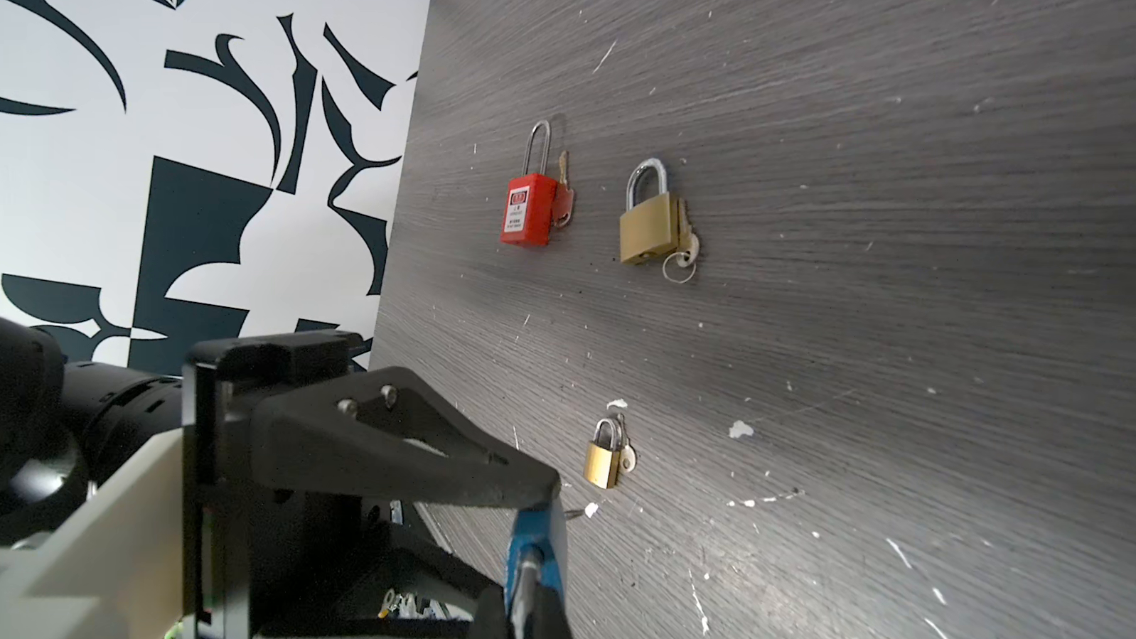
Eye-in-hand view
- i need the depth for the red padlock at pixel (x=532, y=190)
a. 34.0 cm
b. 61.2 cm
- a. 34.0 cm
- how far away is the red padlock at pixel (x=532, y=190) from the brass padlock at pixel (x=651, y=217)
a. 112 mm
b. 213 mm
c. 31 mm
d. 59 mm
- a. 112 mm
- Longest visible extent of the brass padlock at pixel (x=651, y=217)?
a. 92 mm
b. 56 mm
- b. 56 mm
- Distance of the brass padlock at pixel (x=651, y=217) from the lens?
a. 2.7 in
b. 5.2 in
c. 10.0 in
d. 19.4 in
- c. 10.0 in
